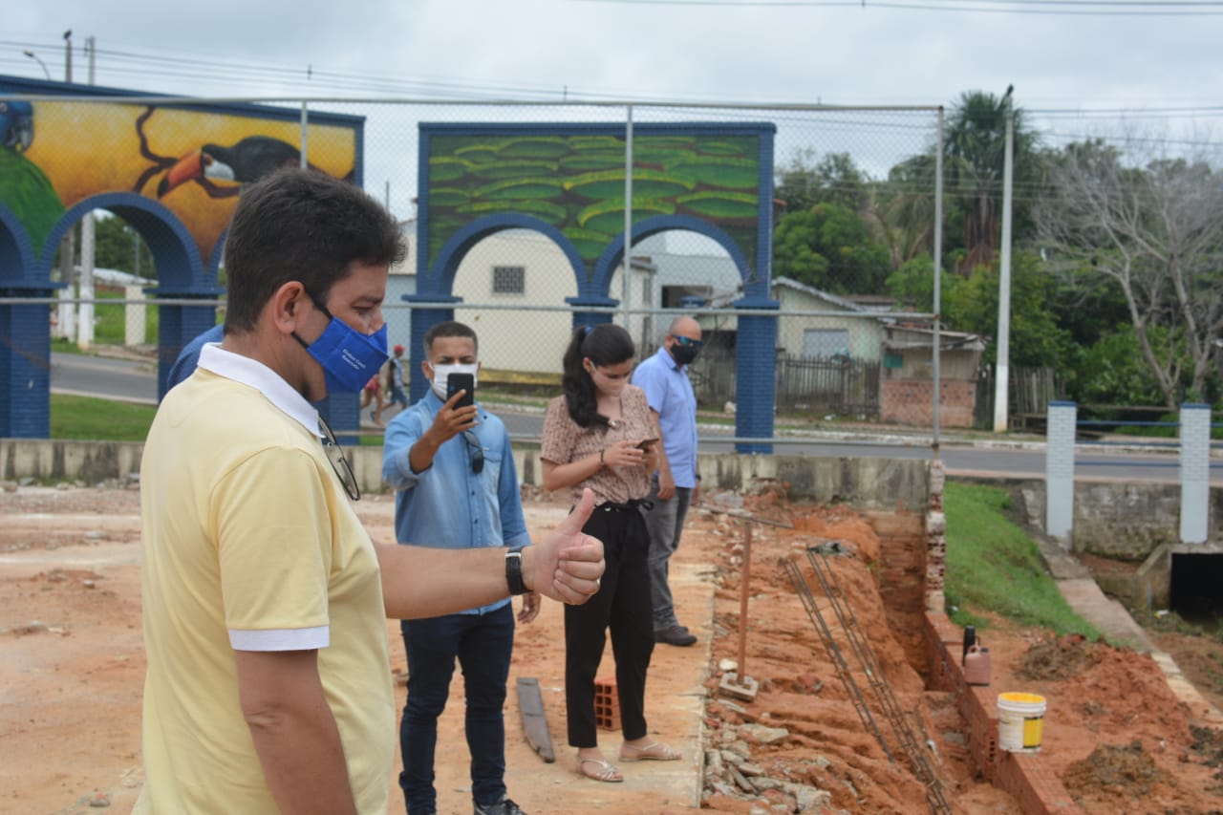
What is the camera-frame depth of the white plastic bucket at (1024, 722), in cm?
793.0
